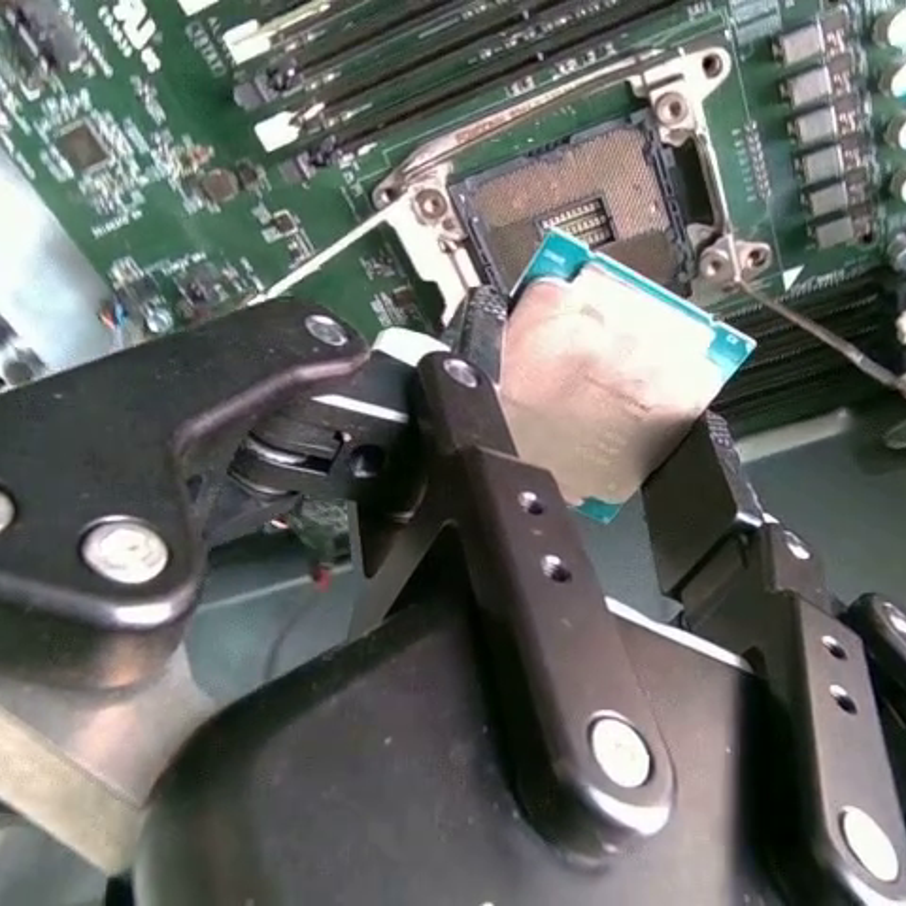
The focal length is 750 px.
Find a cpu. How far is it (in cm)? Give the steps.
Pixel: (614, 369)
Edges: (502, 328), (683, 435)
Span in the image = √((683 - 502)² + (435 - 328)²) = 210 px
Physical span ≈ 4.3 cm
Distance from the camera = focal length · physical span / span in the image = 750 · 4.3 / 210 = 15.4 cm
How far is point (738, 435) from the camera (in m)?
0.259
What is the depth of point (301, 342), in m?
0.098
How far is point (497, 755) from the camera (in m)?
0.064
